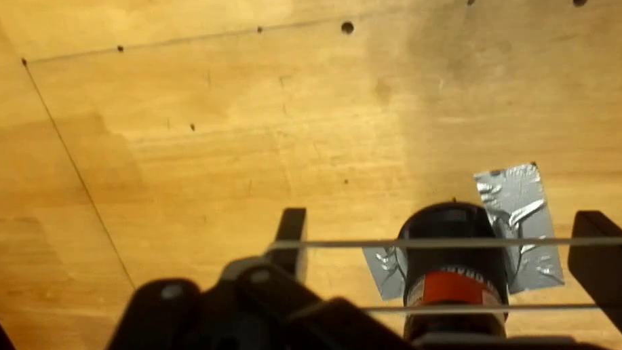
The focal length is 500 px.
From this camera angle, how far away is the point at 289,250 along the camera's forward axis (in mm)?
130

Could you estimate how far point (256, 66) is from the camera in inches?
15.88

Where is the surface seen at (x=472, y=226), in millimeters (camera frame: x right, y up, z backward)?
(134, -43, -405)

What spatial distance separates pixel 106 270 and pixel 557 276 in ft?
1.532

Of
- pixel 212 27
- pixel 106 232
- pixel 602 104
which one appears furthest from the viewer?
pixel 106 232

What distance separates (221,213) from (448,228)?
0.217m

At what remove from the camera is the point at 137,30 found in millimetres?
405

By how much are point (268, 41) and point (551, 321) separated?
1.165 feet

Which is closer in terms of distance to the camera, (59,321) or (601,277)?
(601,277)

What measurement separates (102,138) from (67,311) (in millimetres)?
266

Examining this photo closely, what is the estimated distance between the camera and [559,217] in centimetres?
39.6

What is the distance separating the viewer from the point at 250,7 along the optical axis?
1.219 ft

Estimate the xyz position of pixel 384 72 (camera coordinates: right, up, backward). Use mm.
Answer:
(57, 78, -376)

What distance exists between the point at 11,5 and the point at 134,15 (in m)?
0.111

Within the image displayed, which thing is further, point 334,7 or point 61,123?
point 61,123

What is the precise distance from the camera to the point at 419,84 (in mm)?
374

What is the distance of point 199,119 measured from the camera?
0.444m

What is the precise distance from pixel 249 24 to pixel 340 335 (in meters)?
0.328

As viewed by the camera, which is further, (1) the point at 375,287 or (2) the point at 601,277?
(1) the point at 375,287

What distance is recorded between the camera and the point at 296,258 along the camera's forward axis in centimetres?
12.9

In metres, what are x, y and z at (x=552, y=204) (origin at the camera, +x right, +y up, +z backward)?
(0.196, -0.024, -0.392)

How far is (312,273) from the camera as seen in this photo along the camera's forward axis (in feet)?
1.631

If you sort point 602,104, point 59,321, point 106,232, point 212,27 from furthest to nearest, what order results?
point 59,321 > point 106,232 > point 212,27 > point 602,104
